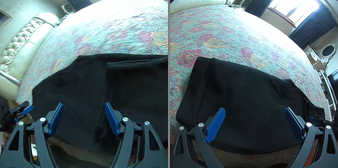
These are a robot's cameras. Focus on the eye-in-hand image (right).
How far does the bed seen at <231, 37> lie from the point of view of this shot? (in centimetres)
29.0
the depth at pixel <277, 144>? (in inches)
5.6
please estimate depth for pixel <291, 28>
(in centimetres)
206.2
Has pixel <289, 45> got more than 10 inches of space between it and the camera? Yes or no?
yes
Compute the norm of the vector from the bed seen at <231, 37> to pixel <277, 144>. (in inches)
15.9
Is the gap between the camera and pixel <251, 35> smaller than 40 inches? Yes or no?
yes
